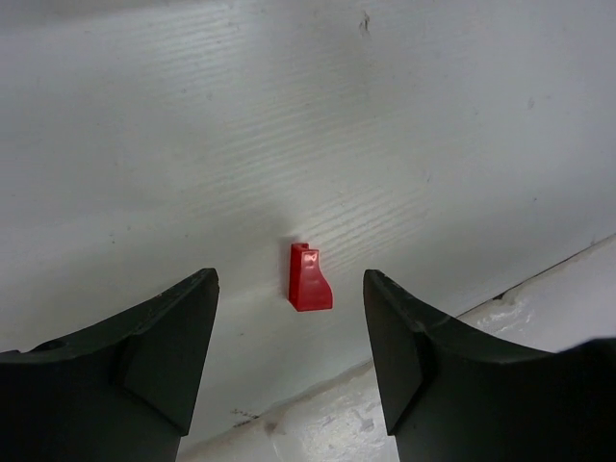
whats the distance to the small red sloped brick from the gripper fingers
About 0.039 metres from the small red sloped brick.
